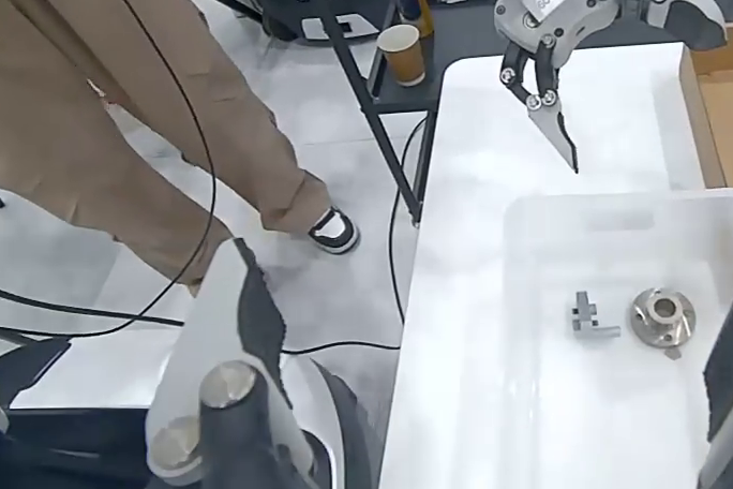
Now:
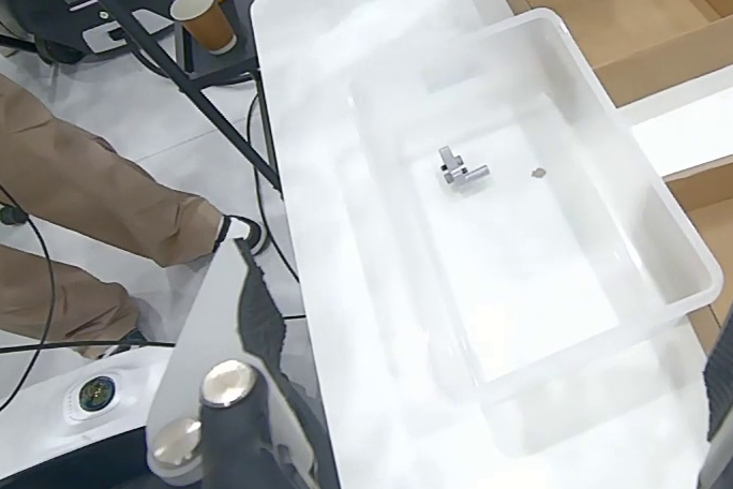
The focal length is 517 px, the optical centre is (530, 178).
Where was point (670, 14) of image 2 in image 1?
out of view
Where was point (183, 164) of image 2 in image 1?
[340, 161]
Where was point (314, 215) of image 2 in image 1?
[431, 300]
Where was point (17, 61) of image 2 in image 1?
[243, 25]
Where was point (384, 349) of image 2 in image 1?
out of view
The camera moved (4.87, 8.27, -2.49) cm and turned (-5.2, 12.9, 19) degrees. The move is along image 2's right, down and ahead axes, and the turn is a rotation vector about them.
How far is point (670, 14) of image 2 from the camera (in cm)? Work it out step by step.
Match in image 1: out of view, so can't triangulate
Estimated depth ≈ 57.2 cm
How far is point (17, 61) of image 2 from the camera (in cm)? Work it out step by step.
Match in image 1: (243, 25)
Lens distortion: too large to triangulate
Estimated depth ≈ 149.2 cm
